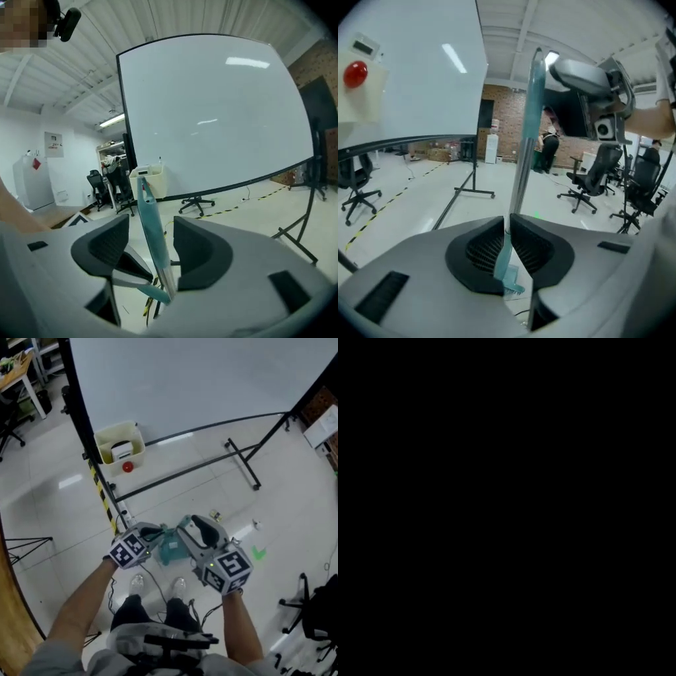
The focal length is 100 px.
Of pixel (115, 150) and pixel (203, 185), which one is farther from the camera?
=> pixel (115, 150)
How far is pixel (160, 205) from where the picture was taken? Roughly is fine.
=> 2.18 metres
How far does pixel (203, 185) sit from pixel (164, 94)? Roughly is fine.
=> 0.42 metres
Could you estimate how far pixel (231, 117) is from the camera? Roughly is fine.
=> 0.37 metres
Answer this for the image: pixel (91, 94) closer to the camera than pixel (164, 94)? Reply YES or NO.
=> NO
Along the viewing direction, how far away is pixel (235, 159)? Roughly is fine.
=> 0.39 metres
How far is it from pixel (115, 150) over to pixel (160, 205)? Roughly is fine.
=> 2.57 metres
Between pixel (235, 159) and pixel (91, 94), how far is it? Roughly is fine.
=> 2.58 metres
